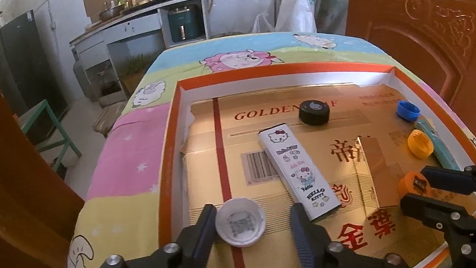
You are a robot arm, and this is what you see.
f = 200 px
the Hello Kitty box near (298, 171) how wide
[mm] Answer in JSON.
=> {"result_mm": 26}
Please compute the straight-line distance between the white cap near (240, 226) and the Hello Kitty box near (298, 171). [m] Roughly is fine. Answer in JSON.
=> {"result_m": 0.05}
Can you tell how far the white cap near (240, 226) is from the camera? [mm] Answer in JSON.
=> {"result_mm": 118}
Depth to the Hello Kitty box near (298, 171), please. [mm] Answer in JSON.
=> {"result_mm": 133}
